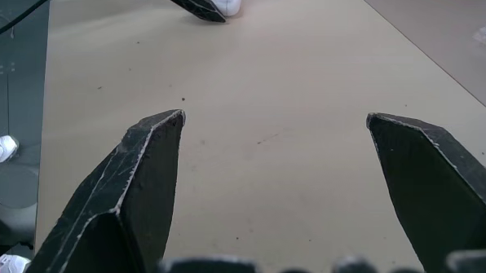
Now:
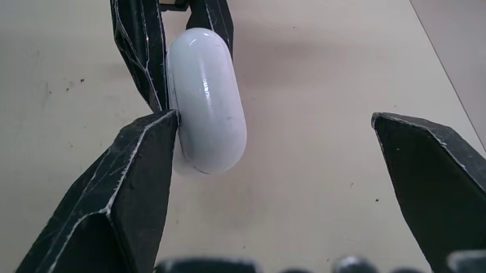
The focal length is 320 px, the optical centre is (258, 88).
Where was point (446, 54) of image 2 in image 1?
[437, 54]
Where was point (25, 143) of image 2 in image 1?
hidden
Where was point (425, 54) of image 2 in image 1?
[417, 59]
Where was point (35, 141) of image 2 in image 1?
hidden
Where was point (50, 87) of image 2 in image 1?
hidden
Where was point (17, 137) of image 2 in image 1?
hidden
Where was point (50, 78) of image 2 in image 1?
hidden
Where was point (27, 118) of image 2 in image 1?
hidden
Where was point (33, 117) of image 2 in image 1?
hidden
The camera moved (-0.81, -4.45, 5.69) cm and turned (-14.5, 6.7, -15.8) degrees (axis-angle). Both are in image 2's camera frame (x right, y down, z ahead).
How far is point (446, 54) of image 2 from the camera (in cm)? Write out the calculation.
Match in image 1: (437, 54)
Lens distortion: small
With the camera's turn undone = (437, 54) rotated by (14.5, -6.7, 15.8) degrees = (410, 19)
Parallax in x = 410 - 446 = -36 px
Pixels from centre = 410 - 258 = 152 px
Depth = (focal length * move right - pixels from centre * move ahead) / parallax = (320 * (-0.81) - 152 * 5.69) / (-36) = (-259.2 - 864.88) / (-36) = -1124.08 / (-36) = 31.2 cm
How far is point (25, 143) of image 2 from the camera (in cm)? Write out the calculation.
Match in image 1: hidden, so can't triangulate
Depth ≈ 17.2 cm
